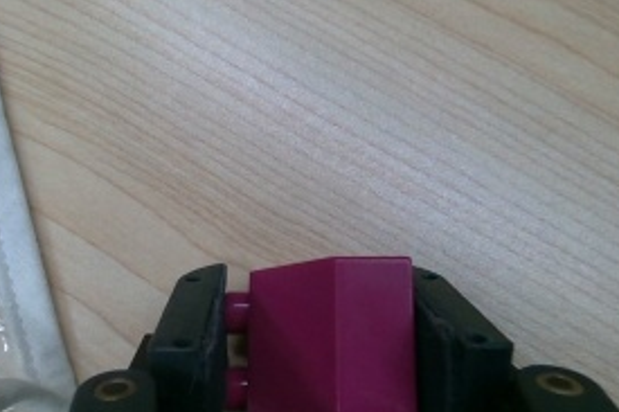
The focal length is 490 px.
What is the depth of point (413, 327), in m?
0.077
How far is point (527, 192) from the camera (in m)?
0.114
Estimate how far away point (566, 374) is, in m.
0.067
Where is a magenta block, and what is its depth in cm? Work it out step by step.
Position in the image: (327, 318)
Edges: (247, 357), (411, 351)
Span in the image = √((411 - 247)² + (357 - 351)²) = 164 px
Real span ≈ 2.8 cm
Distance = focal length × real span / span in the image = 490 × 2.8 / 164 = 8.4 cm
